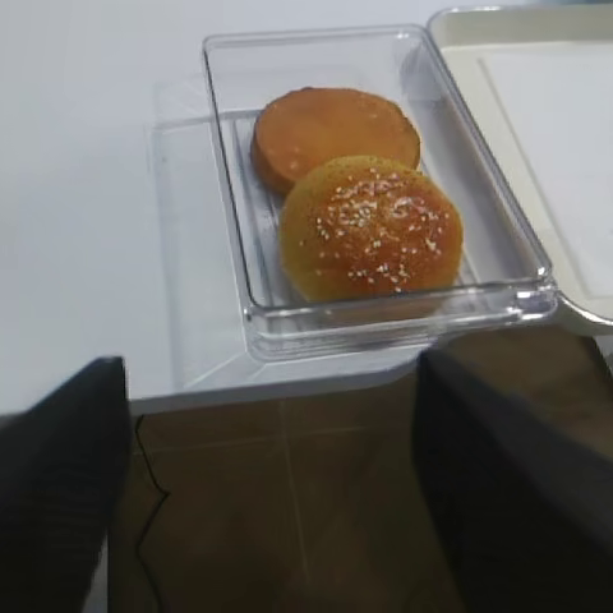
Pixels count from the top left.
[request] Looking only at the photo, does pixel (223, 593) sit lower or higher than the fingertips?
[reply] Lower
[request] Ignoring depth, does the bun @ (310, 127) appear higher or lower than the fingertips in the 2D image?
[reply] Higher
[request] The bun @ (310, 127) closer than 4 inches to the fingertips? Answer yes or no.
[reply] No
